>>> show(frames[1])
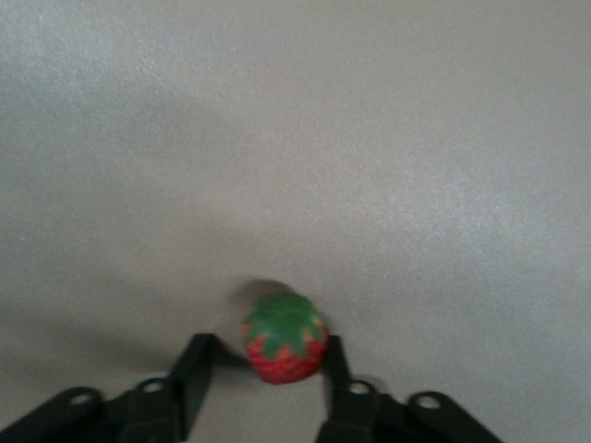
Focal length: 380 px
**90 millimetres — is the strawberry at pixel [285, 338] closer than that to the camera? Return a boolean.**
false

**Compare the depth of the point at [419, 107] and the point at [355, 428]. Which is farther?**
the point at [419, 107]

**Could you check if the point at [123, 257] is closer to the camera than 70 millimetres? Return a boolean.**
false

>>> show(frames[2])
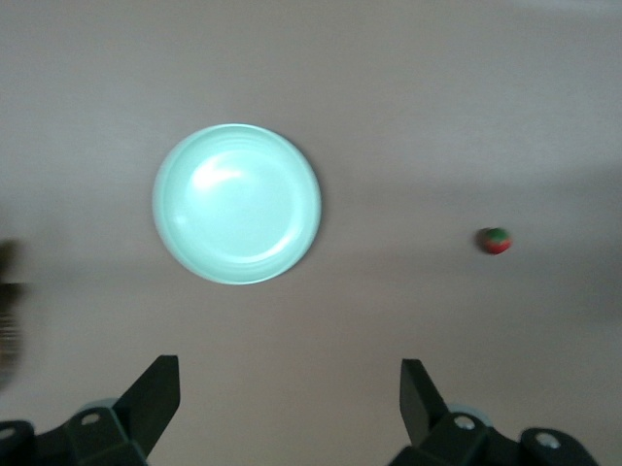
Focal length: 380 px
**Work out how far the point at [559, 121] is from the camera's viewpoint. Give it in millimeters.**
483 millimetres

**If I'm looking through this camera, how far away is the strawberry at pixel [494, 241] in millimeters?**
491 millimetres

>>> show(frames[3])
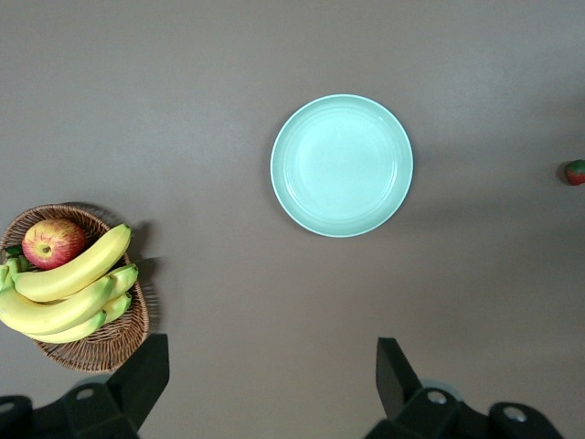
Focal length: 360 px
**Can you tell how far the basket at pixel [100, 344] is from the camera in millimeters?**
584 millimetres

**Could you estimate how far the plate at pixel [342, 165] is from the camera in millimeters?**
513 millimetres

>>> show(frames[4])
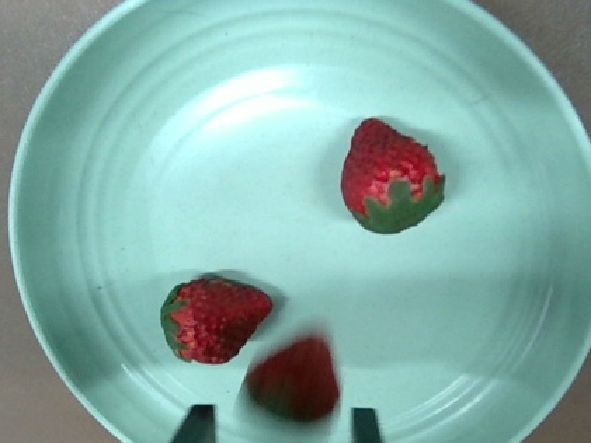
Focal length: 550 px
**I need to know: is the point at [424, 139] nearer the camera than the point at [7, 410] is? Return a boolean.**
true

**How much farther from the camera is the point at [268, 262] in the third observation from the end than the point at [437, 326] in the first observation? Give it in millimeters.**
329 millimetres

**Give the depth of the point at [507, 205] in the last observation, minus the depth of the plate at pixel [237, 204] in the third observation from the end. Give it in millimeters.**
-304 millimetres

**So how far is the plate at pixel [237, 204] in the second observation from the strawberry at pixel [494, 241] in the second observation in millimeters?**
337 millimetres

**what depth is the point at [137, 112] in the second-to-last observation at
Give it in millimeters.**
515 millimetres

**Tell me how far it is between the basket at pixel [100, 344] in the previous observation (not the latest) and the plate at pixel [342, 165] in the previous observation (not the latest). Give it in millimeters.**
490 millimetres

